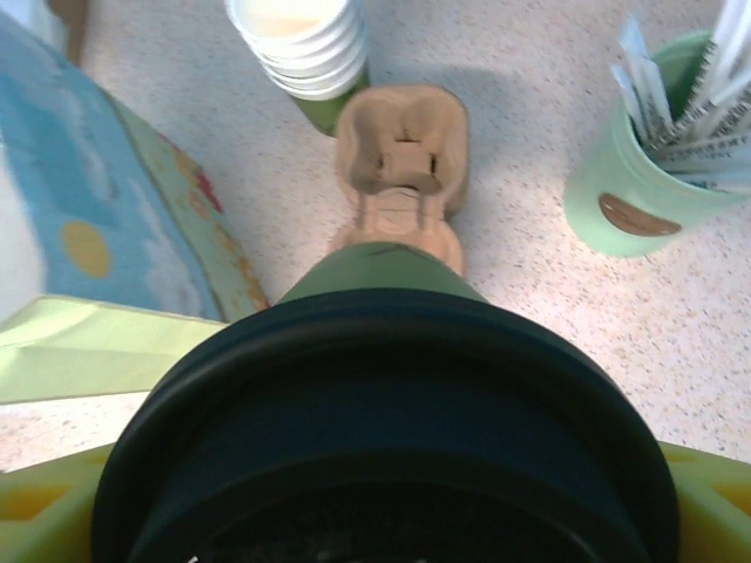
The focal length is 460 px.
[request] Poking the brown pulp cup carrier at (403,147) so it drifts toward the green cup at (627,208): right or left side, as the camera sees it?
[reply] left
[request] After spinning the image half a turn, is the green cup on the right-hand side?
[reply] no
